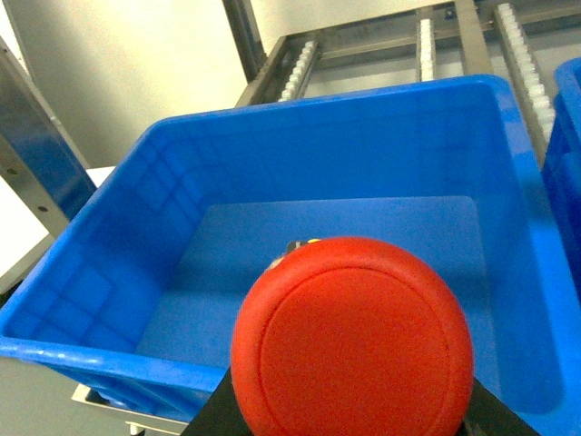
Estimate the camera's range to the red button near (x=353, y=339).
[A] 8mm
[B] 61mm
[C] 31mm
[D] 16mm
B
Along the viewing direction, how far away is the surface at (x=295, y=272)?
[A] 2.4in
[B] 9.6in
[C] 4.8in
A
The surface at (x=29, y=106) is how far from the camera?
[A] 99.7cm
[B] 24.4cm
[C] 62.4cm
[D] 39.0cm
D
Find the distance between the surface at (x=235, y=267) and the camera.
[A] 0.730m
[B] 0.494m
B
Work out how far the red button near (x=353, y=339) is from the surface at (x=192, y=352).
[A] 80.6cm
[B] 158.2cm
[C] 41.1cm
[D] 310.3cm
C
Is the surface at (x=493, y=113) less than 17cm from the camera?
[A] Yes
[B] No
B
